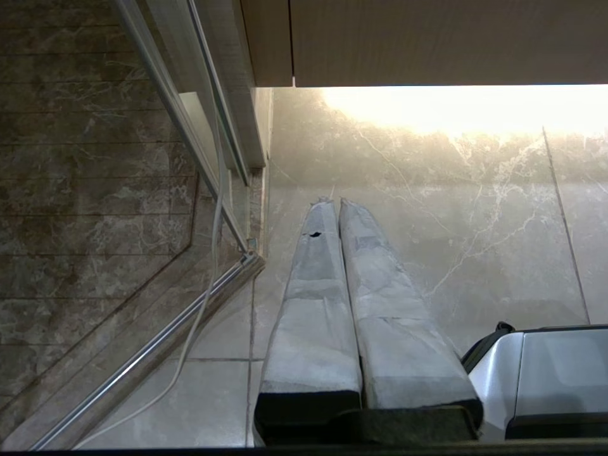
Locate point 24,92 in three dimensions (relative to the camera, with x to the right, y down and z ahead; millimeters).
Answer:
(-604, -291, 877)

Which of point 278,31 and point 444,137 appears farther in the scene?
point 444,137

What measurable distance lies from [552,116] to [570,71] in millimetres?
262

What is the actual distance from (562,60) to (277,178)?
1.642ft

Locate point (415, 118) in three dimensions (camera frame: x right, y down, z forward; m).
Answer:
(0.229, -0.227, 0.857)

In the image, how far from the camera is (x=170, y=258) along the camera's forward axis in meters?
0.74

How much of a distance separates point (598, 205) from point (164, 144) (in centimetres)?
85.0

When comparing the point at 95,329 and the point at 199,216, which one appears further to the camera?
the point at 199,216

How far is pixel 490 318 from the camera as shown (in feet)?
2.33

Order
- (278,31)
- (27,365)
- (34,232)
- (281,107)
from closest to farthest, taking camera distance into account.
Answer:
1. (278,31)
2. (27,365)
3. (34,232)
4. (281,107)

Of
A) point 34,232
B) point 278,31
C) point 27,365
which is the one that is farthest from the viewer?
point 34,232

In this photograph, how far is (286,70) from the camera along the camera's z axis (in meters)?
0.62

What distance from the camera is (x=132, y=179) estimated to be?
801mm

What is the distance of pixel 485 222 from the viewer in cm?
77.3

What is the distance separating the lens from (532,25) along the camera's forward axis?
532mm

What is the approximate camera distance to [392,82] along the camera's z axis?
0.63m

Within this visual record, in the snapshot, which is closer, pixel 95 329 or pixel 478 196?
pixel 95 329

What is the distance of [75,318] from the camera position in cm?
69.3

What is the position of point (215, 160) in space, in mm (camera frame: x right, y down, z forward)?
(-102, -76, 468)

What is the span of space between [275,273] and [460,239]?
1.138 feet

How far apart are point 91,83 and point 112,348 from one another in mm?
570

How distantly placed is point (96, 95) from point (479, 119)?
31.65 inches

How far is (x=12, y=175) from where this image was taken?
2.632 ft
